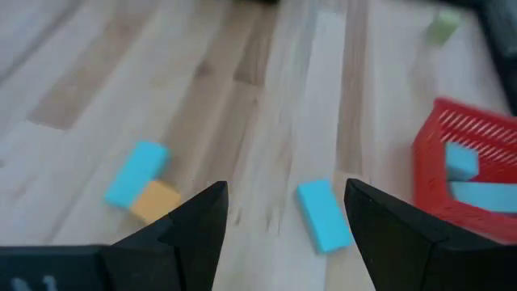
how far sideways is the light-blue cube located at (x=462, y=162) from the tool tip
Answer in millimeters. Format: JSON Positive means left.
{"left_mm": -178}
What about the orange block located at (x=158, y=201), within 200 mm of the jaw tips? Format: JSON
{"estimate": true}
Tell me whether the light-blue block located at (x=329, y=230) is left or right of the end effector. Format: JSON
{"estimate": "right"}
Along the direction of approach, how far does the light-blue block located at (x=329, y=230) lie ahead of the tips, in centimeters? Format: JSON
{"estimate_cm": 8.5}
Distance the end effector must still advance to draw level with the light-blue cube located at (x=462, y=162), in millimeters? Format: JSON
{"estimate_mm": 127}
